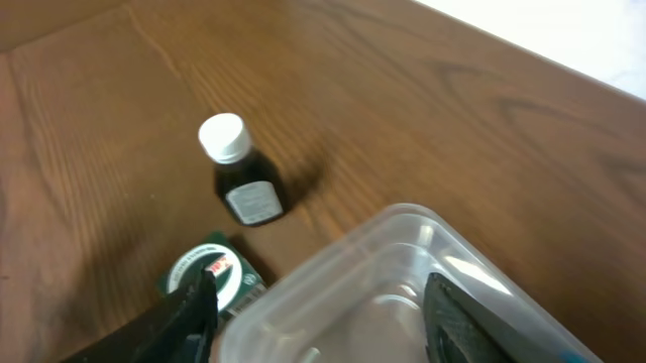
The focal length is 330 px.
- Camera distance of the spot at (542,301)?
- The depth is 23.9 cm.
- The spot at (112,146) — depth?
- Approximately 38.0 cm.
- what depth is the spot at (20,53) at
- 52.7 cm from the camera.
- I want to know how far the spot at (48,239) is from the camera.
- The depth is 31.5 cm.
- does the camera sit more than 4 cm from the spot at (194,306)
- Yep
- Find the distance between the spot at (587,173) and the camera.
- 29.5 cm from the camera.
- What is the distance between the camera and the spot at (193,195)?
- 32.8 cm from the camera.
